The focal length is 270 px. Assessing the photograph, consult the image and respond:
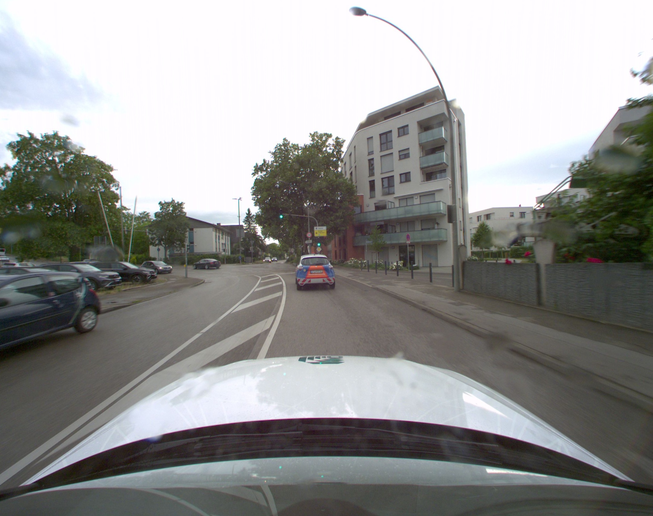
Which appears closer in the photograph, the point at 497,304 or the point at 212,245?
the point at 497,304

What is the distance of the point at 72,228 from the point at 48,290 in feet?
98.0

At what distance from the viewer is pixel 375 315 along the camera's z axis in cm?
685

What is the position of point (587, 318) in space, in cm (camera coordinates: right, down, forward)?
(512, 118, 557)

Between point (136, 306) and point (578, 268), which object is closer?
point (578, 268)

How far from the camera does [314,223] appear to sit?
108ft

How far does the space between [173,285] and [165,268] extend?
1712 centimetres

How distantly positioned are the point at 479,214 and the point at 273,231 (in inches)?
1992

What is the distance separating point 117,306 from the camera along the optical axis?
9.37m

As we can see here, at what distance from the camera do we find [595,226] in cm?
730

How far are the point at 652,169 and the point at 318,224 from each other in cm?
2757

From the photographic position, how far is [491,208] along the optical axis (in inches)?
2544

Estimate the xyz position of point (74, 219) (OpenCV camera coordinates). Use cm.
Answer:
(-2899, -436, 3008)

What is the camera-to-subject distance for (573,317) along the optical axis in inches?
223

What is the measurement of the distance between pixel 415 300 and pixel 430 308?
3.47 ft

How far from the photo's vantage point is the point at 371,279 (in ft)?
48.9

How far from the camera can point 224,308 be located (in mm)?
8352

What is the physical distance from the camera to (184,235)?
5359cm

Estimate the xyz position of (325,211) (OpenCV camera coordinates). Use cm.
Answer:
(-18, -588, 3457)

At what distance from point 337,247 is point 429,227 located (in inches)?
639

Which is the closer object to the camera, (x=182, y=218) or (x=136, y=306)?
(x=136, y=306)

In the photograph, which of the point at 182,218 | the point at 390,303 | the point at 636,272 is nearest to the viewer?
the point at 636,272

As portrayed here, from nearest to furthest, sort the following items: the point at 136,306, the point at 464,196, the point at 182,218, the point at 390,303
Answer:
the point at 390,303
the point at 136,306
the point at 464,196
the point at 182,218
